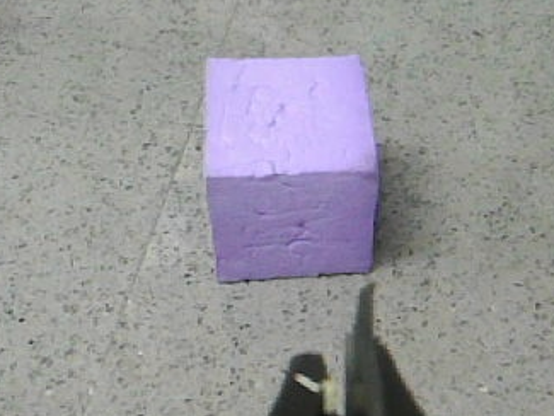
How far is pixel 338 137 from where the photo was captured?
11.22 inches

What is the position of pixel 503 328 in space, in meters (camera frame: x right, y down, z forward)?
(0.082, 0.044, 0.302)

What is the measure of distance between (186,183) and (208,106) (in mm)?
64

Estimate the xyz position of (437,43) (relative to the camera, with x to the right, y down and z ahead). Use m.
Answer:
(0.079, -0.081, 0.407)

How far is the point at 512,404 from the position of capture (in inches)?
11.12

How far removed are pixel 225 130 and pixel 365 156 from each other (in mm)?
49

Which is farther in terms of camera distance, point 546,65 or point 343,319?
point 546,65

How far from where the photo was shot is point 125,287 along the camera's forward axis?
0.320 meters

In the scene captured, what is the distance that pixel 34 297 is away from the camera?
31.8 centimetres

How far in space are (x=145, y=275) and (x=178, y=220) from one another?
2.8 cm

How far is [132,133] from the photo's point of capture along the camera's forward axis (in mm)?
373

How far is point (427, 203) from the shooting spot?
1.118ft

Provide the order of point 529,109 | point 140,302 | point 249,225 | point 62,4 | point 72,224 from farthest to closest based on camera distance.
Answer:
point 62,4
point 529,109
point 72,224
point 140,302
point 249,225

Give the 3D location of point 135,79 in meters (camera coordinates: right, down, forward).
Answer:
(-0.066, -0.060, 0.396)

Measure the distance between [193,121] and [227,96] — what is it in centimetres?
8.0

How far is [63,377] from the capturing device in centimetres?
29.6

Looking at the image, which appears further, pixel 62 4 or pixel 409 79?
pixel 62 4

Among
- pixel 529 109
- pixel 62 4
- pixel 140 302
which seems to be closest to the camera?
pixel 140 302

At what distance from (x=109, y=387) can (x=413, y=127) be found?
0.171 meters

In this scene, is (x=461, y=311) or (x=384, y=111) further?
(x=384, y=111)

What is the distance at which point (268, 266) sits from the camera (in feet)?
1.024

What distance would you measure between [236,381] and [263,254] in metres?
0.046

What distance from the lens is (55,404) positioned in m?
0.290
